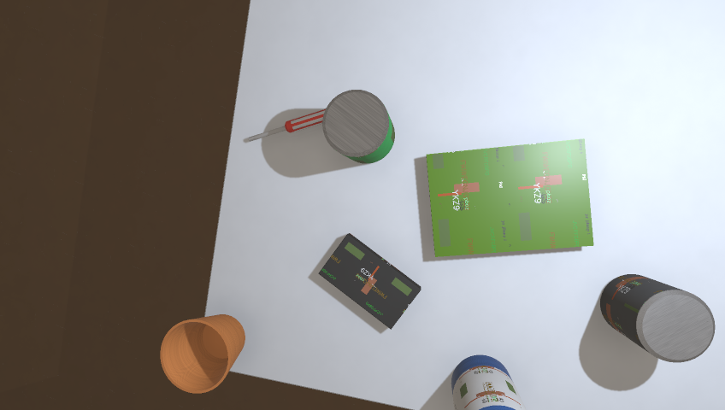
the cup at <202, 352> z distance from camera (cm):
64.5
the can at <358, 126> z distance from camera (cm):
51.5
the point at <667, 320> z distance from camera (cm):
47.7
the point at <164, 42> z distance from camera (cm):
139.9
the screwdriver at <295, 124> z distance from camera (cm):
62.1
